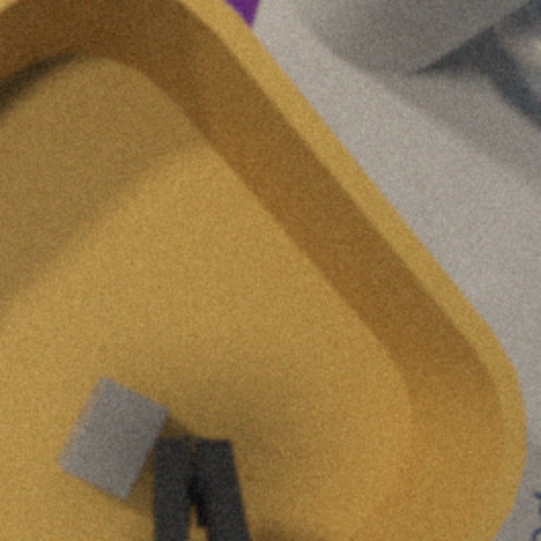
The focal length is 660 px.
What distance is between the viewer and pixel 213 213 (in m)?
0.20

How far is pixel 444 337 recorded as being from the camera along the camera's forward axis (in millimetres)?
190

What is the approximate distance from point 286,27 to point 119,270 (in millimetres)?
93

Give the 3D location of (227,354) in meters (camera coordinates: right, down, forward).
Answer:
(-0.013, 0.025, 0.197)

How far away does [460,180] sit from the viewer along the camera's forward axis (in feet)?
0.79

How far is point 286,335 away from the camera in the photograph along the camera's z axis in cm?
20.5

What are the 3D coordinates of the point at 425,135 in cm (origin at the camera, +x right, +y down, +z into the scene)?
(4.9, -4.2, 23.7)

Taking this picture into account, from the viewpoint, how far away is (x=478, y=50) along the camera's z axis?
9.79 inches

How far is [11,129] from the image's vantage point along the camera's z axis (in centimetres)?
17.9

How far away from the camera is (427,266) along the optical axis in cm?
17.9

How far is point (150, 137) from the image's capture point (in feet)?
0.64

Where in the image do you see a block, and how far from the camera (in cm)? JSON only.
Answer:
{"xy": [113, 437], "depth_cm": 16.5}
